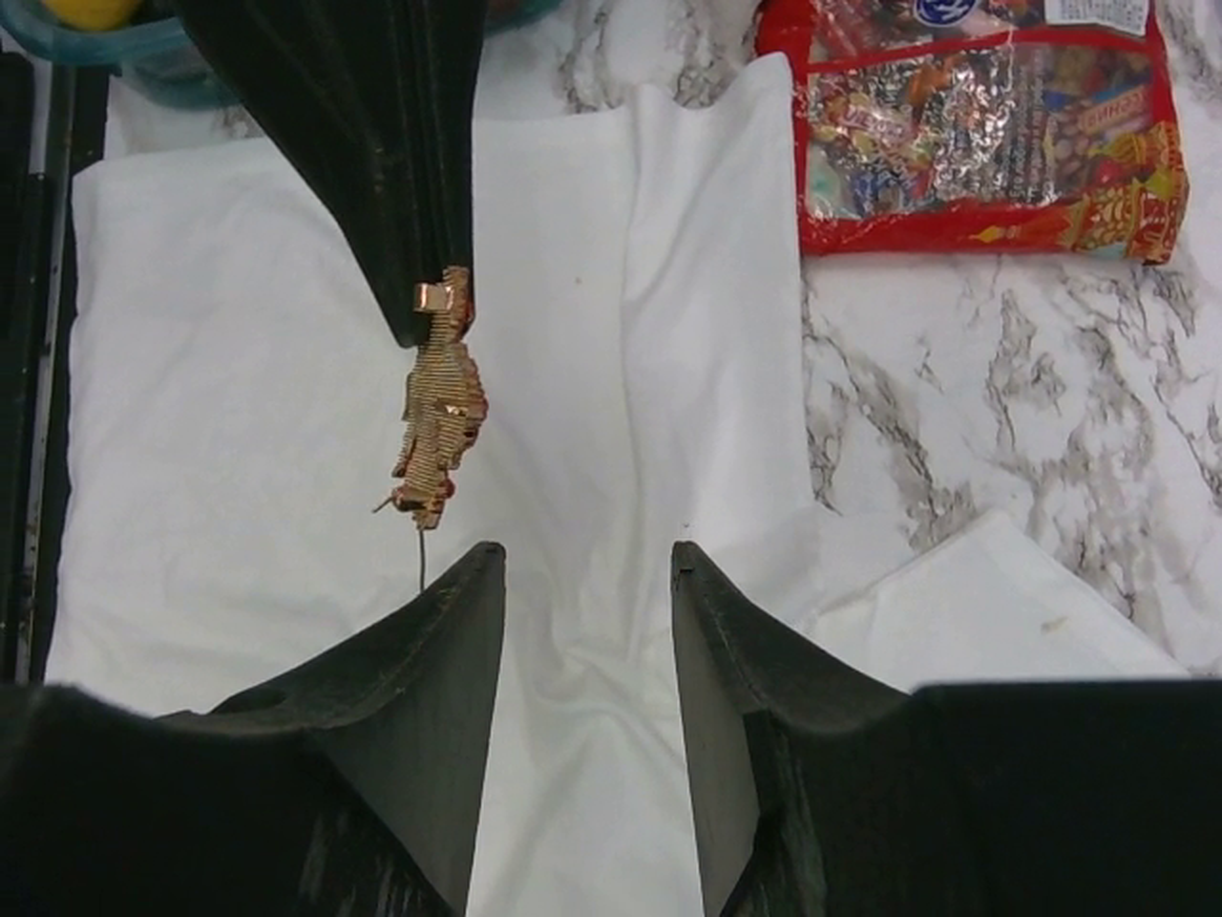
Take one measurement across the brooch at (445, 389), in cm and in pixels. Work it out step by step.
Real span: about 4.8 cm
Edges: (422, 533), (465, 267)
Apparent span = sqrt((465 - 422)^2 + (533 - 267)^2) = 269 px
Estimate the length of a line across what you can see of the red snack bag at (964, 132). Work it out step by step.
Real span: about 19.7 cm
Edges: (795, 132), (1177, 132)
Apparent span = 1177 - 795 = 382 px
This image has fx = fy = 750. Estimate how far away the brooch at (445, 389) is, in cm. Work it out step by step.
Depth = focal length * real span / apparent span = 750 * 4.8 / 269 = 13.4 cm
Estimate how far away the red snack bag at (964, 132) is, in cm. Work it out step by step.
Depth = focal length * real span / apparent span = 750 * 19.7 / 382 = 38.7 cm
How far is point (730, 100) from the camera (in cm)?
43.7
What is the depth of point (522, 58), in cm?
47.3
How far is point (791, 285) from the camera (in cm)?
41.4
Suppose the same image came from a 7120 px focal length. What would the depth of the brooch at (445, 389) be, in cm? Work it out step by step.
Depth = focal length * real span / apparent span = 7120 * 4.8 / 269 = 127.0 cm
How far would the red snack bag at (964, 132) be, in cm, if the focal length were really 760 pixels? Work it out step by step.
Depth = focal length * real span / apparent span = 760 * 19.7 / 382 = 39.2 cm
